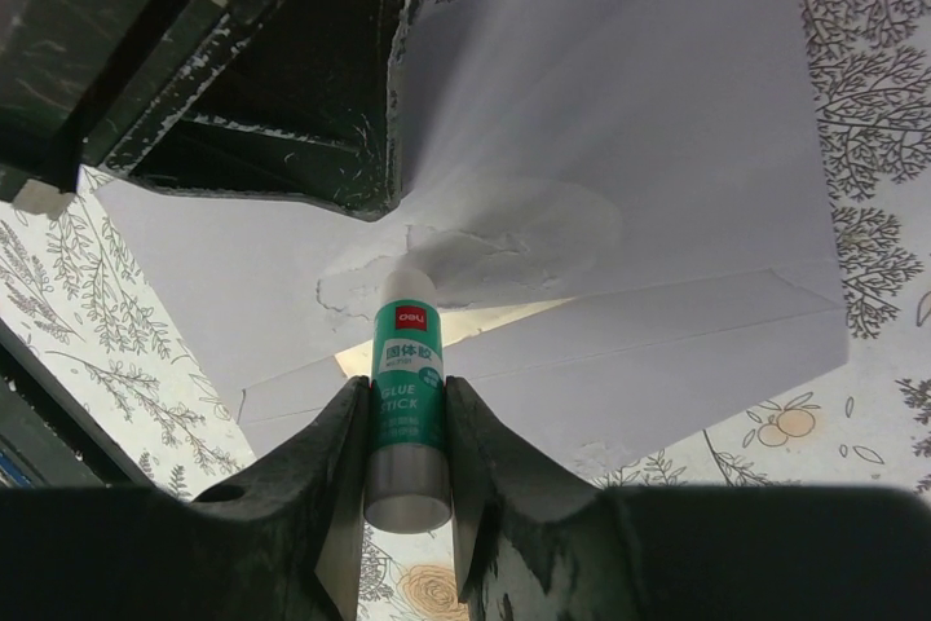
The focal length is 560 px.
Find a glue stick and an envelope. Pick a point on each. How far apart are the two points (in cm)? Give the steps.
Glue stick: pixel (407, 505), depth ≈ 11.7 cm
Envelope: pixel (613, 177), depth ≈ 15.2 cm
Offset across the image ≈ 9.5 cm
Depth offset = 15.2 − 11.7 = 3.5 cm
Total distance = √(offset across the image² + depth offset²) = √(9.5² + 3.5²) = 10.1 cm
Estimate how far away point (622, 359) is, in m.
0.175
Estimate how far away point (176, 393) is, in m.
0.249
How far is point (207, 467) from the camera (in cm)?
26.6
